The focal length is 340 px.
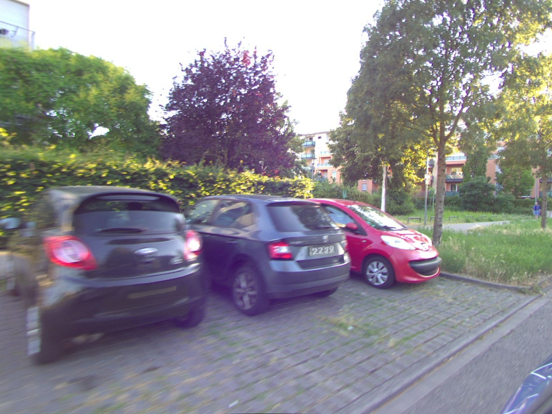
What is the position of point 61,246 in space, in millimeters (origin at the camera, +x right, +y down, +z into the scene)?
(-1806, 320, 2834)

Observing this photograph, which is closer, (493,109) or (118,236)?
(118,236)

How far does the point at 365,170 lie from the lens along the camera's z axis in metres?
24.7

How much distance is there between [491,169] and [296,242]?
2434 inches

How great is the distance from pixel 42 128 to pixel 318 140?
2824 inches

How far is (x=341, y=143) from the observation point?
22.5 metres

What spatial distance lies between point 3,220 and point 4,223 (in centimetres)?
3

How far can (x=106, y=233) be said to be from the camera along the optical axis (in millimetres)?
2943

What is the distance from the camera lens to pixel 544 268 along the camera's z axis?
737cm

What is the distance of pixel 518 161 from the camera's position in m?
18.3

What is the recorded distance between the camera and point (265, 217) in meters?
4.35

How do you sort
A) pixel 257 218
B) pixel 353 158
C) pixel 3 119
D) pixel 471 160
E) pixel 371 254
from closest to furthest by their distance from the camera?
pixel 257 218 < pixel 371 254 < pixel 3 119 < pixel 353 158 < pixel 471 160

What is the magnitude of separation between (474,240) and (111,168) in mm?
10312

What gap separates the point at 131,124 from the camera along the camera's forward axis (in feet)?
44.2

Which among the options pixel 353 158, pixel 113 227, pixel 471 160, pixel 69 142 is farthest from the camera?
pixel 471 160

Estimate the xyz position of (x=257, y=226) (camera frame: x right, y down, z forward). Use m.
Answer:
(-0.24, 0.24, 4.37)

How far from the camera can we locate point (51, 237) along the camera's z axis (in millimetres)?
2923

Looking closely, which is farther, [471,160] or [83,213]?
[471,160]

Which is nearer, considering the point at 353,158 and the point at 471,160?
the point at 353,158

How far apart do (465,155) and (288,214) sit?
62565 mm

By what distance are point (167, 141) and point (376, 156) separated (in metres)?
12.5

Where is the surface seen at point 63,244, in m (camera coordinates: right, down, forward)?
(-1.79, 0.31, 2.85)

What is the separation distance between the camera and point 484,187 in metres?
43.4
